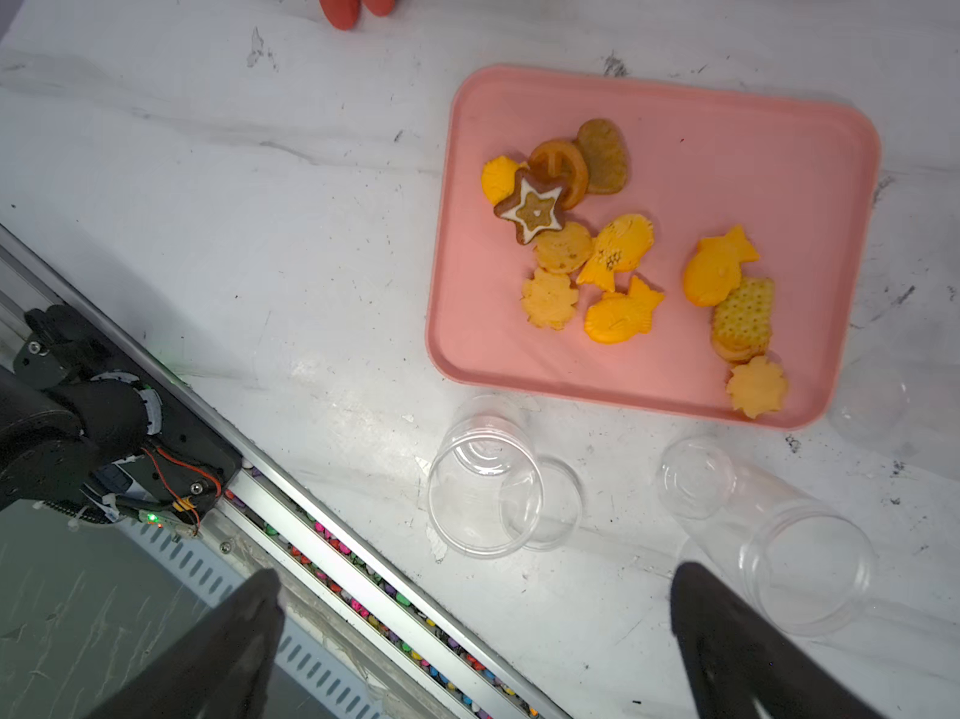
The pink tray is approximately 310 mm in width.
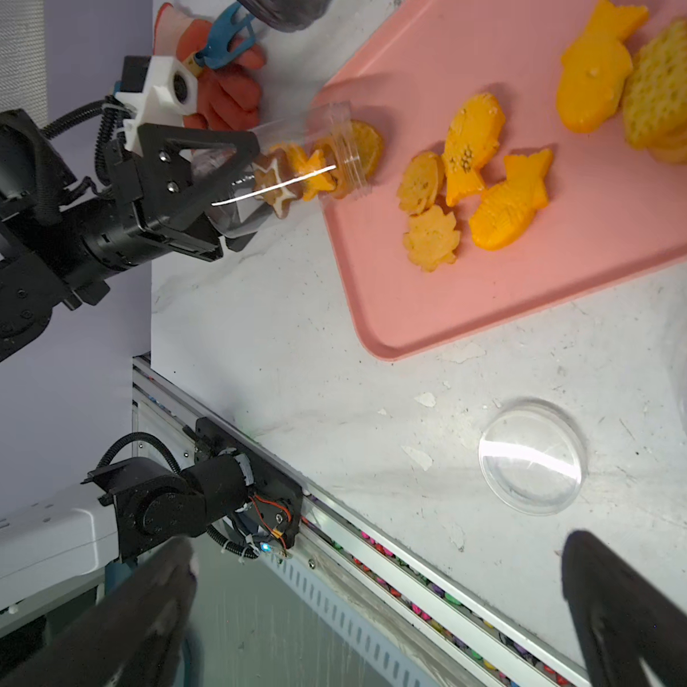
The lid at column 529, row 447 is approximately 72 mm in width.
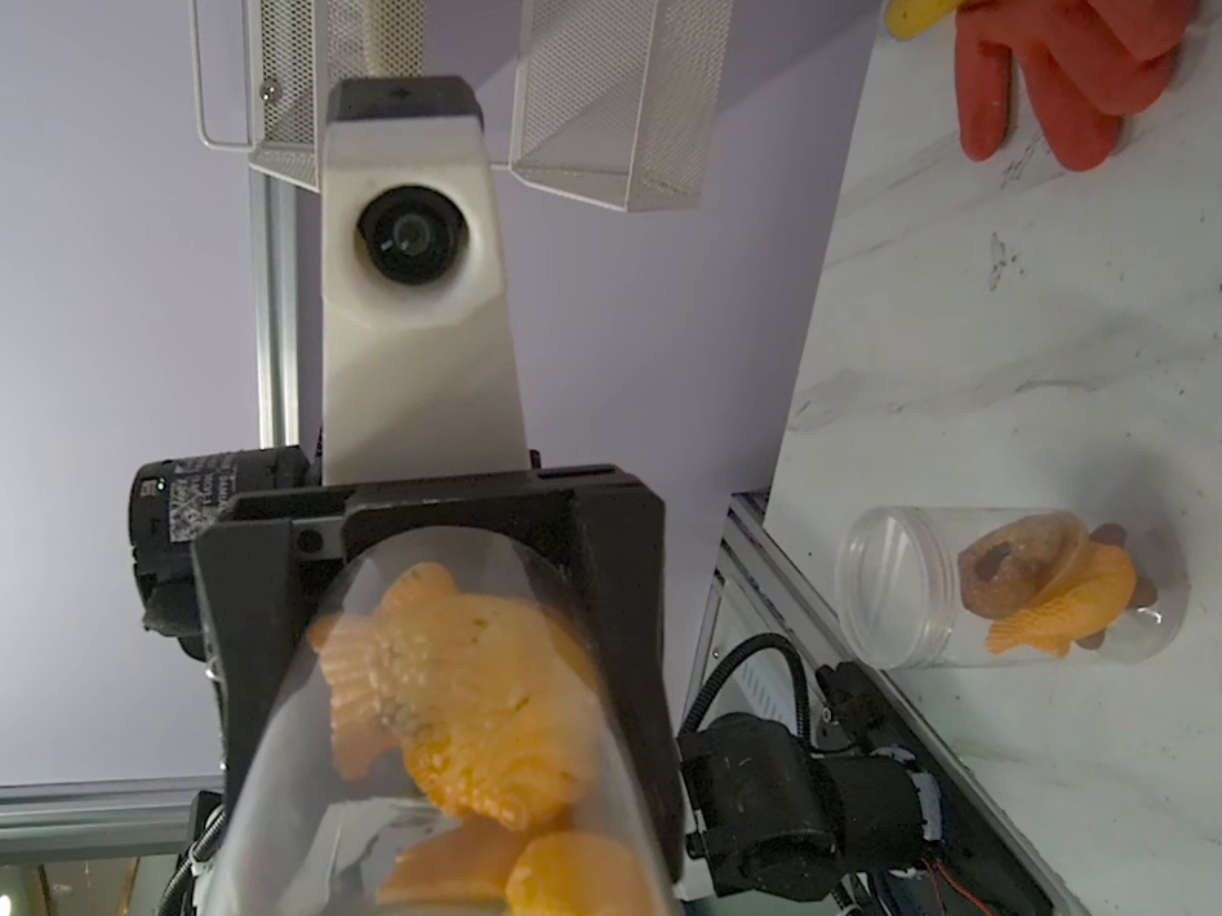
The jar at column 960, row 585 is approximately 64 mm in width.
